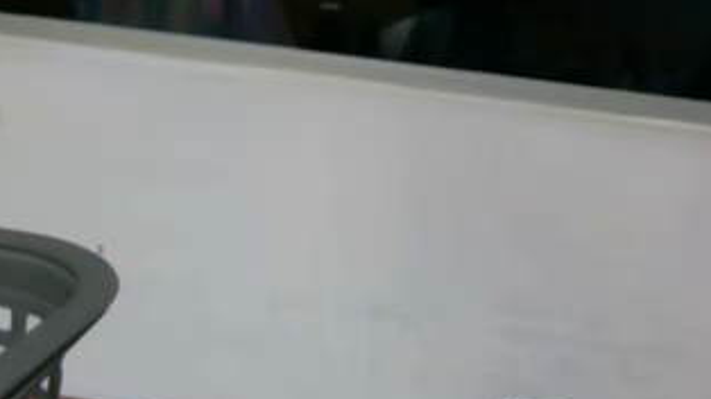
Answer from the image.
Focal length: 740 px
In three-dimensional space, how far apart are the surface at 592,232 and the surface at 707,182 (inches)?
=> 4.1 inches
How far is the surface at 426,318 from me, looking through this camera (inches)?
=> 27.7 inches
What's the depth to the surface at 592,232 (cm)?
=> 69.4 centimeters
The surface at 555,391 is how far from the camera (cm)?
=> 72.9 centimeters
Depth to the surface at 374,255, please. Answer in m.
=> 0.686 meters
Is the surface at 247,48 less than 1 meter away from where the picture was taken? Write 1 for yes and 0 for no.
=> 1
